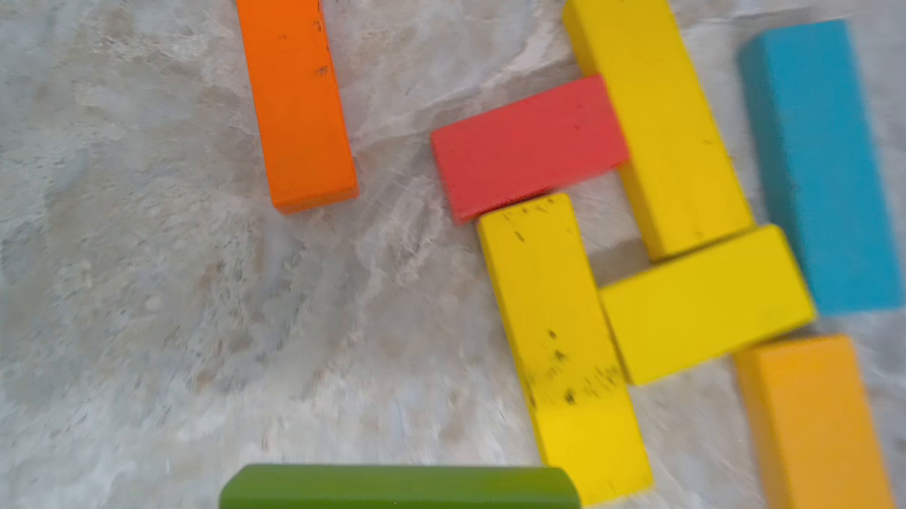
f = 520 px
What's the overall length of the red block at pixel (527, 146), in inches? 2.3 in, roughly.
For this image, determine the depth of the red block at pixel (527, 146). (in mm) Approximately 164 mm.
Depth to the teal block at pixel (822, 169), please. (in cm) It's 16.2 cm away.
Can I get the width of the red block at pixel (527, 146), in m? It measures about 0.029 m.
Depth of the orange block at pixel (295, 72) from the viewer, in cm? The depth is 17.3 cm.
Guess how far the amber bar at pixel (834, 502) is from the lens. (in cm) 15.0 cm.
